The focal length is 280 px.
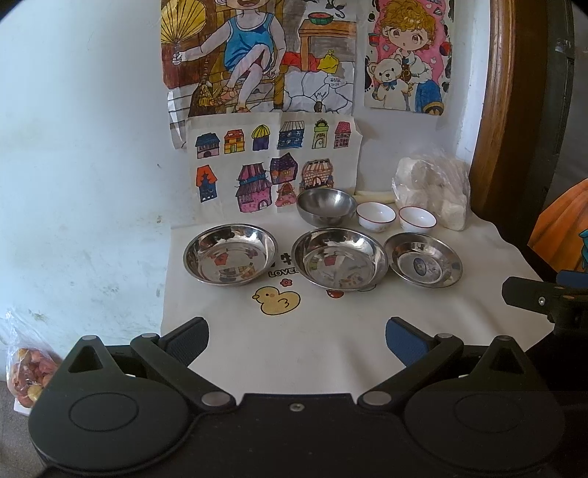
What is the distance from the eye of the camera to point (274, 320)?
1.266ft

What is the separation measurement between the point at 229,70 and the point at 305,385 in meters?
0.520

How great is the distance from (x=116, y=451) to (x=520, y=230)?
1.006 meters

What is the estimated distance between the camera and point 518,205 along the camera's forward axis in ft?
2.141

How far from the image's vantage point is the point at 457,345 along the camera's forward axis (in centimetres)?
8.2

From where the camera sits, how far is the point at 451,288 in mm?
432

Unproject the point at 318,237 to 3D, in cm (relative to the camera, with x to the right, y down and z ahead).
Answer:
(4.1, -3.0, 50.5)

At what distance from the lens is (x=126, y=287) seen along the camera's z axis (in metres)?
0.618

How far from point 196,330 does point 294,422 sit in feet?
0.265

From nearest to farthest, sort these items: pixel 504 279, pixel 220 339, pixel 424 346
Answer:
1. pixel 424 346
2. pixel 220 339
3. pixel 504 279

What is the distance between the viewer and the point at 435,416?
0.049 metres

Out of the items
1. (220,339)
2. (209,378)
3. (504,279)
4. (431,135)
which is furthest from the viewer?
(431,135)

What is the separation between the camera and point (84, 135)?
376 millimetres

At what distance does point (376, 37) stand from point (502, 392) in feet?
2.056

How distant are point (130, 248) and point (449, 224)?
747 millimetres

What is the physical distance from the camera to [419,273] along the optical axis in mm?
465

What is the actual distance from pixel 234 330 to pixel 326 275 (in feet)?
0.565

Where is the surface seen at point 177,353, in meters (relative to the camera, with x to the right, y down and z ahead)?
(-0.049, 0.041, 0.101)

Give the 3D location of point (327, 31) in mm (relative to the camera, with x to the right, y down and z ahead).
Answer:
(61, -432, 400)

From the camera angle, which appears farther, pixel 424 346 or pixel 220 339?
pixel 220 339

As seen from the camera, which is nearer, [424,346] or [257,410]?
[257,410]

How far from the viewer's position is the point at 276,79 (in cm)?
44.3
